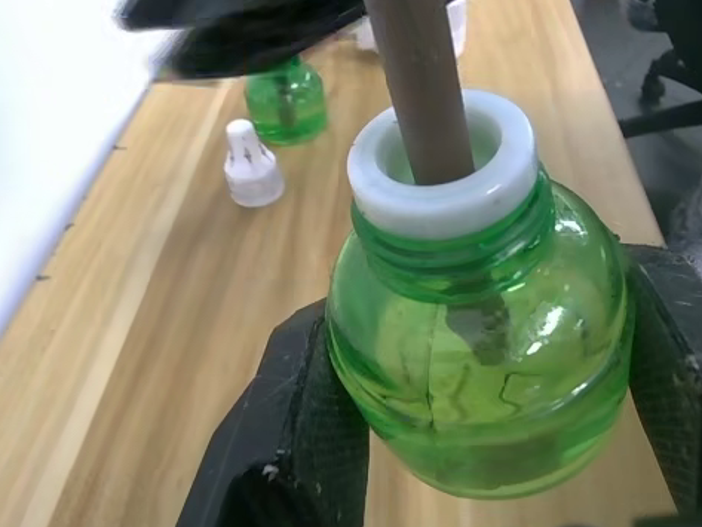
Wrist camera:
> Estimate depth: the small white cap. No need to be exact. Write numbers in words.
three hundred four millimetres
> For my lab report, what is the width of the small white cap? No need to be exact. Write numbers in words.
twenty-six millimetres
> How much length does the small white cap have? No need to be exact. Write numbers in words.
forty-seven millimetres
